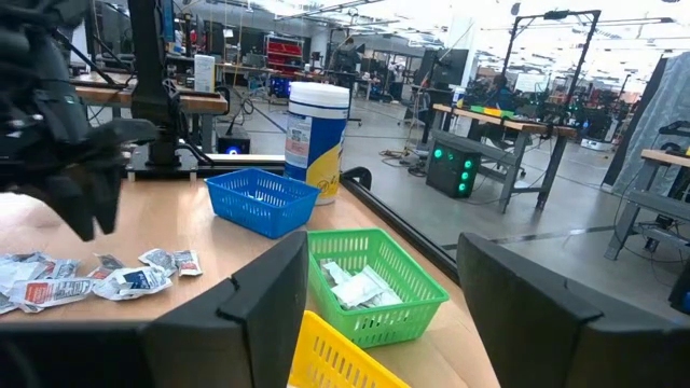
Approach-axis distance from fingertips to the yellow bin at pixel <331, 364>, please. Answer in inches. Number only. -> 4.3
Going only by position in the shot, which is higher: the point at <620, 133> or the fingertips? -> The point at <620, 133>
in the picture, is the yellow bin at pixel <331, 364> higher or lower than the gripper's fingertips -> Lower
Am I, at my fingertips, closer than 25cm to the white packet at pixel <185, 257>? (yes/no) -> No
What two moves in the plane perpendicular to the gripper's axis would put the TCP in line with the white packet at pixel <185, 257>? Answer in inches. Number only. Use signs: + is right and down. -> -8.5, 6.9
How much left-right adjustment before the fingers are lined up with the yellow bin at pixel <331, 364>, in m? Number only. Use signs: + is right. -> -0.022
